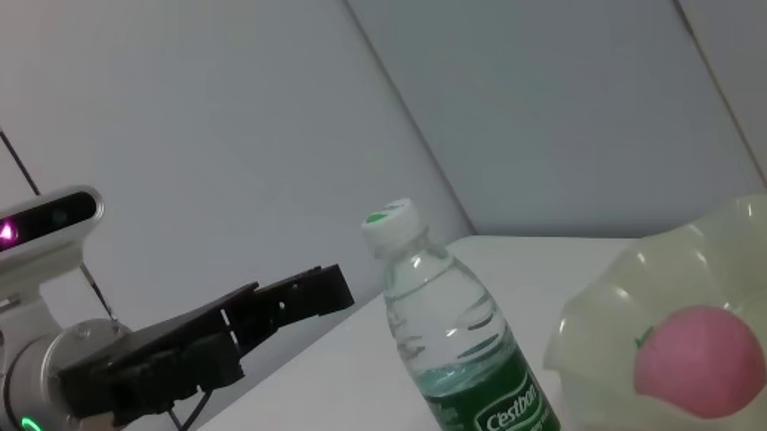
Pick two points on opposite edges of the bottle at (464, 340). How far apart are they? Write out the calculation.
Actual span ≈ 5.8 cm
Endpoints: (408, 370), (505, 319)
Apparent span = √((505 − 408)² + (370 − 319)²) = 110 px
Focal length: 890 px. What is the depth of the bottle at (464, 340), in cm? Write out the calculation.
Distance from the camera = focal length × actual span ÷ apparent span = 890 × 5.8 ÷ 110 = 46.9 cm
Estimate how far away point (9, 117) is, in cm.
82.8
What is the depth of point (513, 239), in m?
0.895
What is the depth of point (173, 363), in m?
0.405
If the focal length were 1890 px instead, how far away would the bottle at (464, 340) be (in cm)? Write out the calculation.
Distance from the camera = focal length × actual span ÷ apparent span = 1890 × 5.8 ÷ 110 = 99.7 cm
